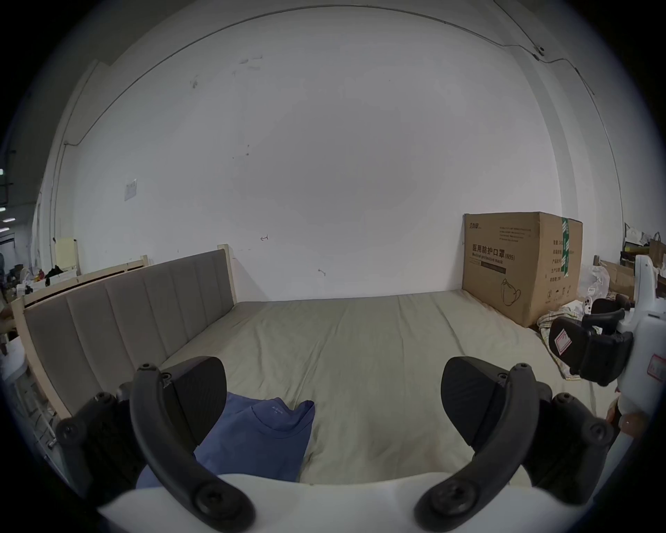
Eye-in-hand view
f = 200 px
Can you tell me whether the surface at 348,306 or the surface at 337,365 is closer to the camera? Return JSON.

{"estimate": "surface at 337,365"}

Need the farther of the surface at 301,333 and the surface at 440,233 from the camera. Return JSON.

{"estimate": "surface at 440,233"}

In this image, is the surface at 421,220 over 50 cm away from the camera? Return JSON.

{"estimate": true}

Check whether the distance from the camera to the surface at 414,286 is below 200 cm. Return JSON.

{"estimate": true}

